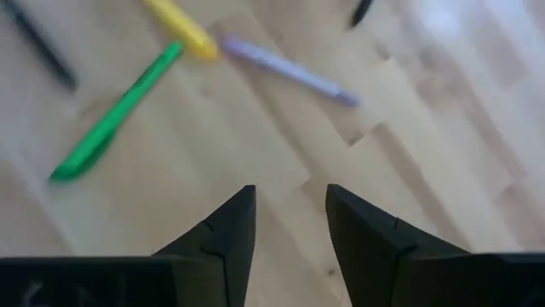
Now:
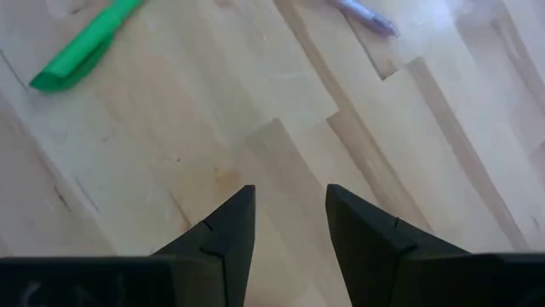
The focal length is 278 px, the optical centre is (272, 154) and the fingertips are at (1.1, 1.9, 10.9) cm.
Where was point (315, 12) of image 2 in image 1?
[286, 93]
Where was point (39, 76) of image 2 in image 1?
[57, 171]
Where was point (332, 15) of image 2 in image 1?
[301, 94]
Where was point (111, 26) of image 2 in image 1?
[115, 123]
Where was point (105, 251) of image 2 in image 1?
out of view
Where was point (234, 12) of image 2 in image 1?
[215, 99]
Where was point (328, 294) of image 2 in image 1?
out of view
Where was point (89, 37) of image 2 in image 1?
[97, 134]
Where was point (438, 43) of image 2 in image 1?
[398, 109]
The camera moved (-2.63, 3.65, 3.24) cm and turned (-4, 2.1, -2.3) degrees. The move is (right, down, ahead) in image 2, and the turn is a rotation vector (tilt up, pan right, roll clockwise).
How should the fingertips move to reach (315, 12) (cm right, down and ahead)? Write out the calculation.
In image 1: (286, 93)
Lens distortion: small
Corrected for the turn = (286, 93) rotated by (4, -2.1, 2.3) degrees = (279, 73)
Shift in y = 73 - 12 = 61 px
Pixels from centre = 73 - 154 = -81 px
Depth = (focal length * move down - pixels from centre * move ahead) / shift = (278 * 3.65 - (-81) * 3.24) / 61 = (1014.7 - (-262.44)) / 61 = 1277.14 / 61 = 20.9 cm
Right of the camera = (x - centre x) * depth / focal length = (315 - 272) * 20.9 / 278 = 3.2 cm
Down from the camera = (y - centre y) * depth / focal length = (12 - 154) * 20.9 / 278 = -10.7 cm
From the fingertips = (right, down, depth) - fingertips = (3.2, -10.7, 20.9) - (1.1, 1.9, 10.9) = (2.1, -12.6, 10.0) cm
Would the fingertips close on that exact spot? no
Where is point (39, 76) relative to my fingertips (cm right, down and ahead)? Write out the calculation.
In image 1: (57, 171)
Lens distortion: small
Corrected for the turn = (57, 171) rotated by (4, -2.1, 2.3) degrees = (40, 143)
Shift in y = 143 - 76 = 67 px
Pixels from centre = 143 - 154 = -11 px
Depth = (focal length * move down - pixels from centre * move ahead) / shift = (278 * 3.65 - (-11) * 3.24) / 67 = (1014.7 - (-35.64)) / 67 = 1050.34 / 67 = 15.7 cm
Right of the camera: about -13.3 cm
Down from the camera: about -4.5 cm
From the fingertips = (right, down, depth) - fingertips = (-13.3, -4.5, 15.7) - (1.1, 1.9, 10.9) = (-14.4, -6.4, 4.8) cm
Would the fingertips close on that exact spot? no
